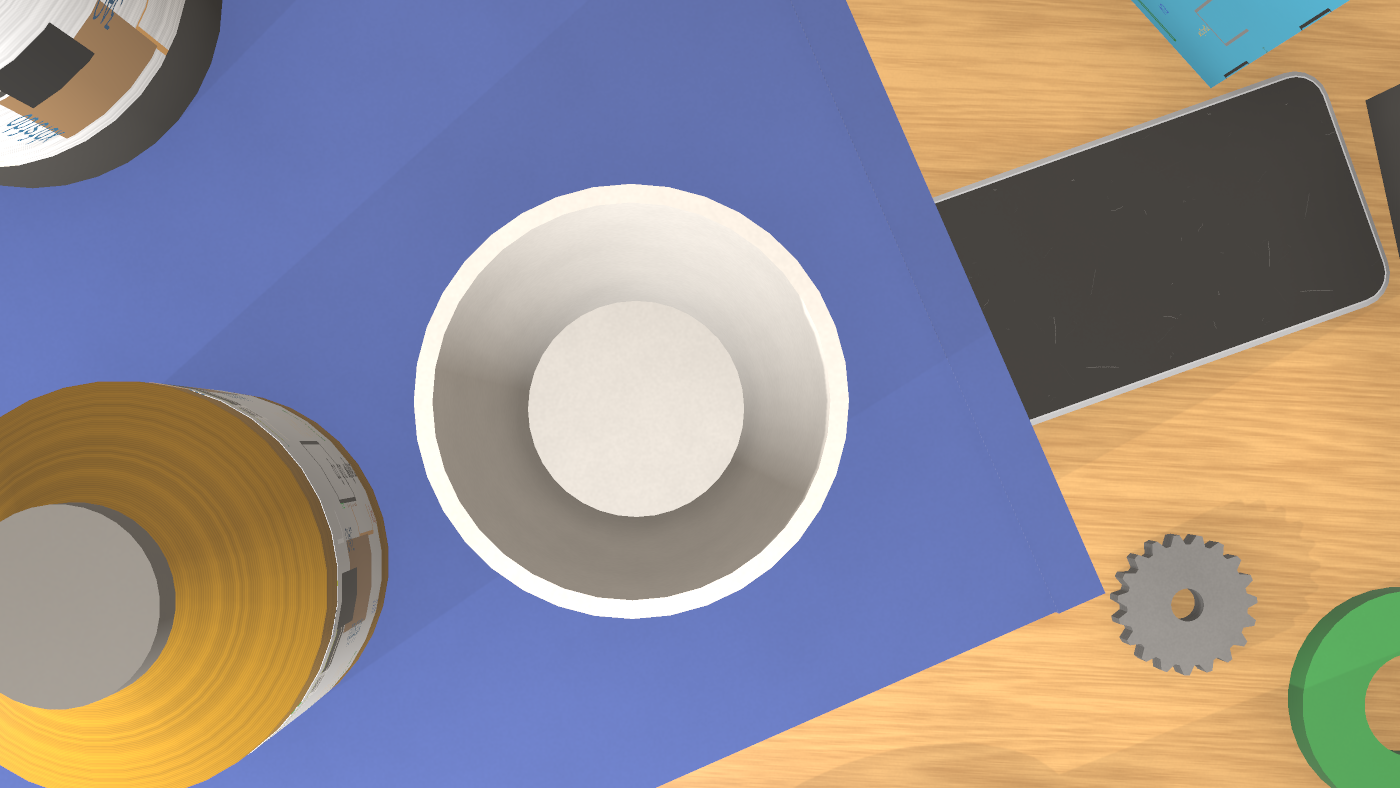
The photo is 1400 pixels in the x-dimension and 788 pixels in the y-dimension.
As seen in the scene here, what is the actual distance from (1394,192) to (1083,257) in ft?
0.320

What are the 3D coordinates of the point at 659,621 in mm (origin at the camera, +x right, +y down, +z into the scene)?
(-8, 46, 541)

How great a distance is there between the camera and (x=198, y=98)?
0.541 metres

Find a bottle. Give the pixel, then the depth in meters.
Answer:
(173,580), 0.412 meters

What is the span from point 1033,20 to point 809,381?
41.0cm

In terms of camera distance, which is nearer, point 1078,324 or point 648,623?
point 648,623

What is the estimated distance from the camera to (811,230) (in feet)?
1.781

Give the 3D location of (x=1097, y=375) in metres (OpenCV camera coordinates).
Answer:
(0.122, -0.006, 0.829)

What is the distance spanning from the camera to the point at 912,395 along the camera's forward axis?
542 millimetres

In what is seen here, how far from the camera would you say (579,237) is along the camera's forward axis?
0.458 m

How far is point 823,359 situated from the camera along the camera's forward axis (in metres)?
0.437

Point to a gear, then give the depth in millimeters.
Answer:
(1209, 611), 823 millimeters

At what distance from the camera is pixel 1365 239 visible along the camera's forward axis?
2.727 feet

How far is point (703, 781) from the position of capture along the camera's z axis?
833 mm

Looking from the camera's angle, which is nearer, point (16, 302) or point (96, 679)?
point (96, 679)

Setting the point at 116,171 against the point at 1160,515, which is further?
the point at 1160,515

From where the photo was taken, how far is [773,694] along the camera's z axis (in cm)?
54.1

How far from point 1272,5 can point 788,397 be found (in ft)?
0.990

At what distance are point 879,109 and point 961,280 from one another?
0.038 metres
